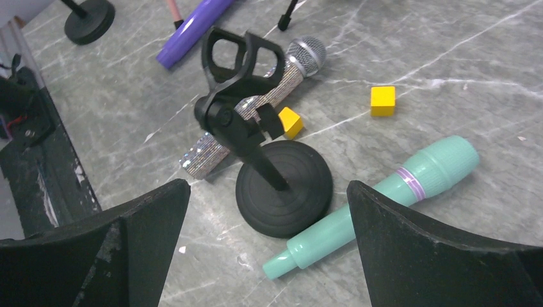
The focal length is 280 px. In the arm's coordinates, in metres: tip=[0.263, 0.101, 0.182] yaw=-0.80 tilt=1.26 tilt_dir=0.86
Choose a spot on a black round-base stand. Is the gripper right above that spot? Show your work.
Black round-base stand: pixel (280, 212)
Going straight down, the gripper lands at: (312, 224)
Offset right in the image: about -0.035 m
Offset up in the image: about 0.013 m
Image right, in the arm's axes = (cos(yaw), sin(yaw)) = (cos(-0.80), sin(-0.80)) = (0.697, -0.717)
Image up, in the arm's axes = (-sin(yaw), cos(yaw)) = (0.717, 0.697)
Move = offset right * image right + offset up * image up = -0.035 * (0.697, -0.717) + 0.013 * (0.717, 0.697) = (-0.015, 0.034) m
New position = tip + move = (0.263, 0.101) + (-0.015, 0.034) = (0.248, 0.135) m
Distance to move = sqrt((-0.015)^2 + 0.034^2) = 0.037 m
Lined up (within 0.02 m)? 0.037 >= 0.02, so no
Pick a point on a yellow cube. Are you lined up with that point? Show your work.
Yellow cube: pixel (383, 93)
Going straight down, the gripper lands at: (312, 224)
Offset right in the image: about 0.088 m
Offset up in the image: about 0.140 m
Image right, in the arm's axes = (cos(yaw), sin(yaw)) = (cos(-0.80), sin(-0.80)) = (0.697, -0.717)
Image up, in the arm's axes = (-sin(yaw), cos(yaw)) = (0.717, 0.697)
Move = offset right * image right + offset up * image up = 0.088 * (0.697, -0.717) + 0.140 * (0.717, 0.697) = (0.162, 0.034) m
New position = tip + move = (0.263, 0.101) + (0.162, 0.034) = (0.425, 0.135) m
Distance to move = sqrt(0.162^2 + 0.034^2) = 0.166 m
Lined up (within 0.02 m)? 0.166 >= 0.02, so no
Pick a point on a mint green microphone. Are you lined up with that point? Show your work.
Mint green microphone: pixel (442, 163)
Going straight down, the gripper lands at: (312, 224)
Offset right in the image: about 0.127 m
Offset up in the image: about 0.047 m
Image right, in the arm's axes = (cos(yaw), sin(yaw)) = (cos(-0.80), sin(-0.80)) = (0.697, -0.717)
Image up, in the arm's axes = (-sin(yaw), cos(yaw)) = (0.717, 0.697)
Move = offset right * image right + offset up * image up = 0.127 * (0.697, -0.717) + 0.047 * (0.717, 0.697) = (0.122, -0.058) m
New position = tip + move = (0.263, 0.101) + (0.122, -0.058) = (0.385, 0.043) m
Distance to move = sqrt(0.122^2 + (-0.058)^2) = 0.135 m
Lined up (within 0.02 m)? 0.135 >= 0.02, so no
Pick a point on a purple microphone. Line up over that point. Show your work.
Purple microphone: pixel (170, 55)
Going straight down, the gripper lands at: (312, 224)
Offset right in the image: about -0.209 m
Offset up in the image: about 0.260 m
Image right, in the arm's axes = (cos(yaw), sin(yaw)) = (cos(-0.80), sin(-0.80)) = (0.697, -0.717)
Image up, in the arm's axes = (-sin(yaw), cos(yaw)) = (0.717, 0.697)
Move = offset right * image right + offset up * image up = -0.209 * (0.697, -0.717) + 0.260 * (0.717, 0.697) = (0.041, 0.331) m
New position = tip + move = (0.263, 0.101) + (0.041, 0.331) = (0.304, 0.432) m
Distance to move = sqrt(0.041^2 + 0.331^2) = 0.334 m
Lined up before moving (within 0.02 m)? 0.334 >= 0.02, so no
